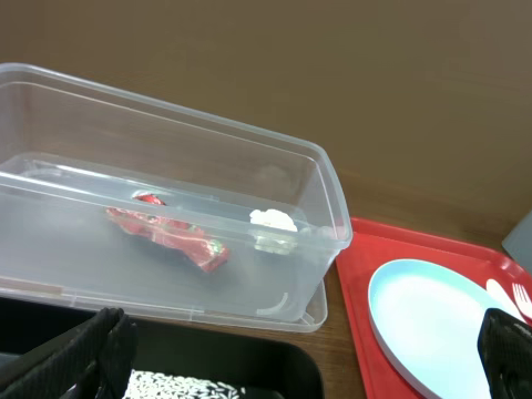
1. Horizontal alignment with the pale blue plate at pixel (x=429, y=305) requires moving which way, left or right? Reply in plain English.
From the hand's current position, the pale blue plate at pixel (x=429, y=305) is to the right.
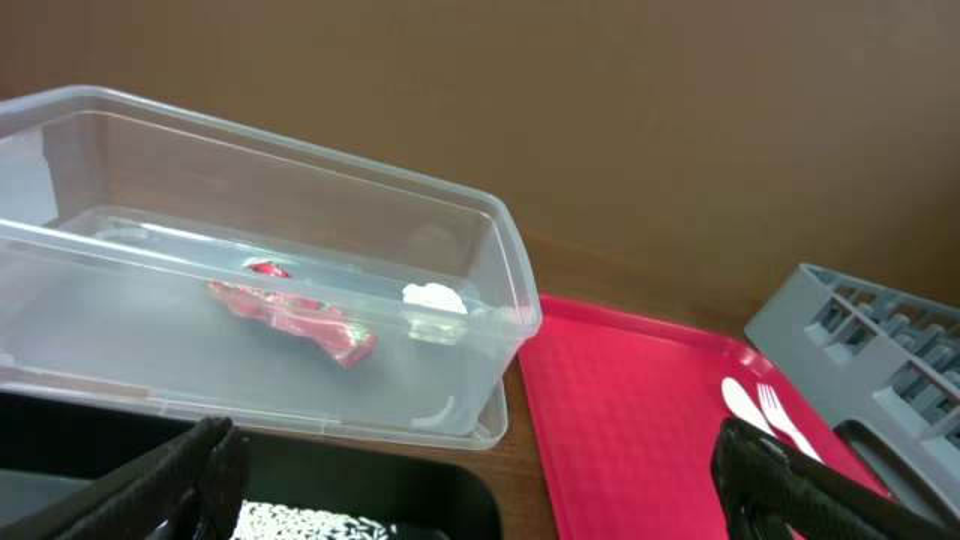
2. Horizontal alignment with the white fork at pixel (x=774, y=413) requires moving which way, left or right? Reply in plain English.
From the hand's current position, the white fork at pixel (x=774, y=413) is to the right.
